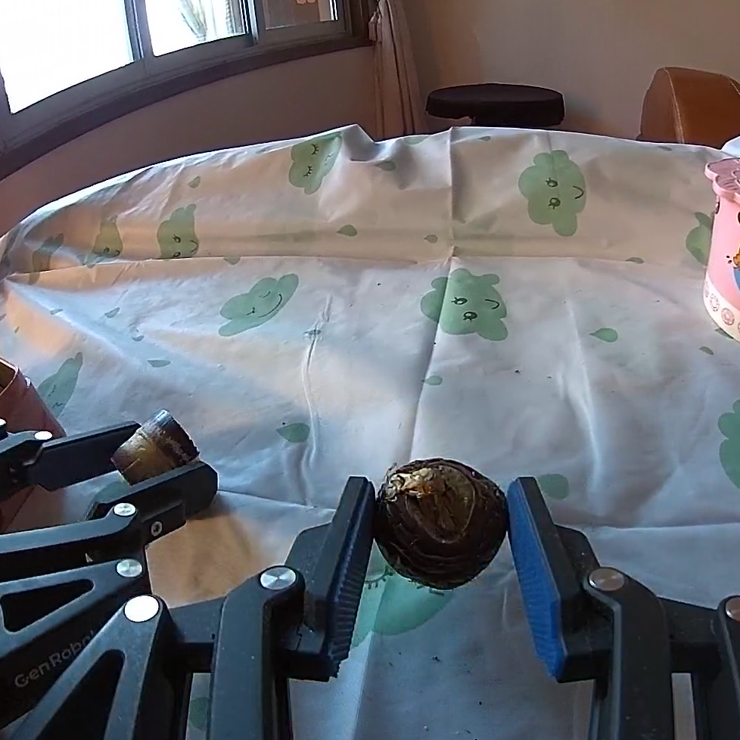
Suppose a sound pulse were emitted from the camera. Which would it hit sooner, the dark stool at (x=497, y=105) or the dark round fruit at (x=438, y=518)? The dark round fruit
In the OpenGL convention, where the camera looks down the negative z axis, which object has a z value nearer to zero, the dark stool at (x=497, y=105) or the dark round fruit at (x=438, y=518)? The dark round fruit
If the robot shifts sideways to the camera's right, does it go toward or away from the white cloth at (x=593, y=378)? Toward
